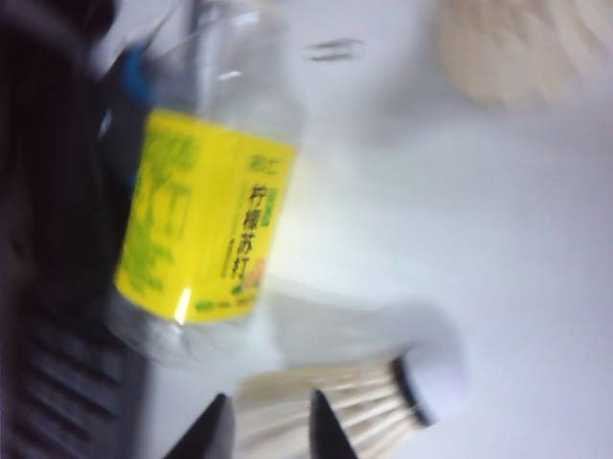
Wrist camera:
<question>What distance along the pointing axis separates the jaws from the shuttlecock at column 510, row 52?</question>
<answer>Approximately 11.2cm.</answer>
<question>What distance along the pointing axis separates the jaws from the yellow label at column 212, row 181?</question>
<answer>Approximately 9.6cm.</answer>
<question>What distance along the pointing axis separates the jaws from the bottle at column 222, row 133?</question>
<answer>Approximately 10.3cm.</answer>
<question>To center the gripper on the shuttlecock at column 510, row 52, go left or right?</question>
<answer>Right.</answer>
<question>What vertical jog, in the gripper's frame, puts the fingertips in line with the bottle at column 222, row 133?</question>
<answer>Up: 3.0cm.</answer>
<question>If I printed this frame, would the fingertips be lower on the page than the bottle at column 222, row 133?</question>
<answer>Yes.</answer>
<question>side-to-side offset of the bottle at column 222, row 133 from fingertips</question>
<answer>Left: 2.8cm.</answer>
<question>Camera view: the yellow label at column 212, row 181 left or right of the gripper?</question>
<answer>Left.</answer>
